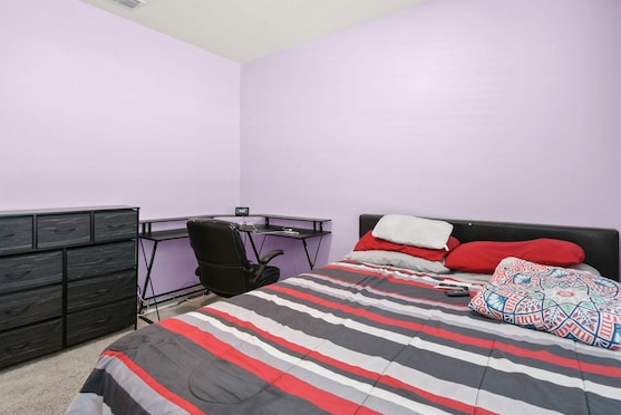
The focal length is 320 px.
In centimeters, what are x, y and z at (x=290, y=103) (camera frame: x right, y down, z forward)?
(-24, -122, 369)

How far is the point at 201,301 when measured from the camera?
11.7 feet

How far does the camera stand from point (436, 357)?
1.20m

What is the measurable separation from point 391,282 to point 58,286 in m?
2.40

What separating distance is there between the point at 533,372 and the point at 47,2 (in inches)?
153

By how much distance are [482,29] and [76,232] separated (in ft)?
11.7

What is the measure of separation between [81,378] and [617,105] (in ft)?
13.0

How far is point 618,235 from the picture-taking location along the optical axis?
213 cm

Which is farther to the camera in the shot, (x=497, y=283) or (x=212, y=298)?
(x=212, y=298)

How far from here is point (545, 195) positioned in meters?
2.40

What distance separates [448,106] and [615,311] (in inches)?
74.6

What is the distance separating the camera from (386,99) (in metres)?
3.04

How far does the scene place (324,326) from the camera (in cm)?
146

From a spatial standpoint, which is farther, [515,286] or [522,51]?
[522,51]

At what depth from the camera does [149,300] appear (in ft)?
11.1

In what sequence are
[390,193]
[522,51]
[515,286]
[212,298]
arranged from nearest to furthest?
[515,286] → [522,51] → [390,193] → [212,298]

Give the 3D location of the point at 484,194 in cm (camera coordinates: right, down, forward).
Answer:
(139, -11, 262)

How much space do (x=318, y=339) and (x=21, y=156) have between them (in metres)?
2.71

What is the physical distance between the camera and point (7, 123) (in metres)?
2.35

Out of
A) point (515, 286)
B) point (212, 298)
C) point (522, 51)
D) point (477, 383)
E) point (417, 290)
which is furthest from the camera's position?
point (212, 298)

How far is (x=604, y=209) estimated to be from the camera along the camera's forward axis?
2.24 m

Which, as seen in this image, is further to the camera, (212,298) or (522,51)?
(212,298)

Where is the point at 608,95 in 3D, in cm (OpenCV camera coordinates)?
(197, -75, 217)
